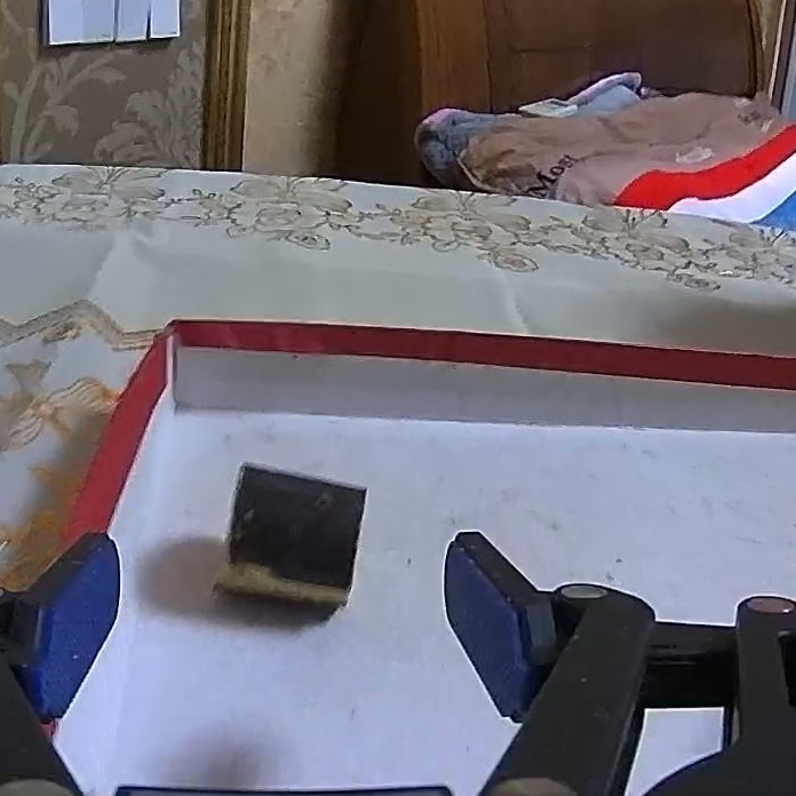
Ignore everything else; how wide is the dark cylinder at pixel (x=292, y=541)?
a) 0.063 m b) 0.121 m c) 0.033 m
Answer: c
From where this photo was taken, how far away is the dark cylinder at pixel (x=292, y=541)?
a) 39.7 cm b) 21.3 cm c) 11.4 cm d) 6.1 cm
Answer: b
